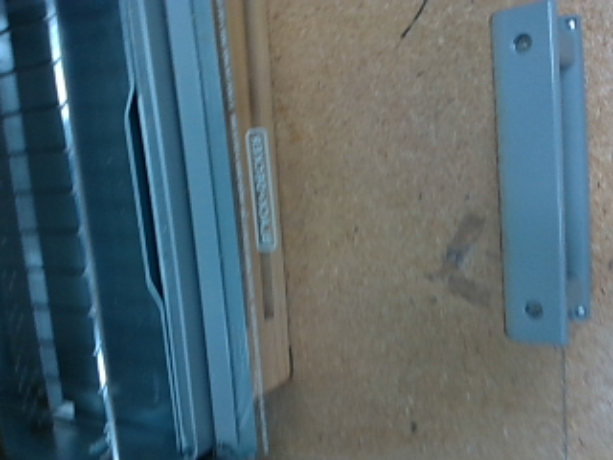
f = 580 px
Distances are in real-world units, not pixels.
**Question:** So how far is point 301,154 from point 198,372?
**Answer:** 13.6 centimetres.

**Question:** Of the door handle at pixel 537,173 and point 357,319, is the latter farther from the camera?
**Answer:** Yes.

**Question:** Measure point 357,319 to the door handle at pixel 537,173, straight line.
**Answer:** 15.5 centimetres.

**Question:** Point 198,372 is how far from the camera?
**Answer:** 30.7 centimetres.

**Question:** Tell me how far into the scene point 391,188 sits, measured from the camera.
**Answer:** 32.0 centimetres.

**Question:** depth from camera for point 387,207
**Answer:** 32.2 centimetres.

